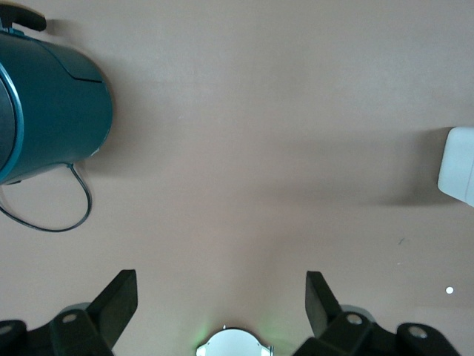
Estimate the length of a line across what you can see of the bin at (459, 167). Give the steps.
True span ~ 14.1 cm
Edges: (455, 127), (455, 198)
Apparent span = 198 - 127 = 71 px
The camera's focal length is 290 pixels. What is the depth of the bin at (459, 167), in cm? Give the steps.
Depth = focal length * true span / apparent span = 290 * 14.1 / 71 = 57.6 cm
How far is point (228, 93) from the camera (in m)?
0.58
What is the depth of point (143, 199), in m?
0.64
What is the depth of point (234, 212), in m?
0.65
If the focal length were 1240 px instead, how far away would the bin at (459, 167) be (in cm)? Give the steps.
Depth = focal length * true span / apparent span = 1240 * 14.1 / 71 = 246.3 cm
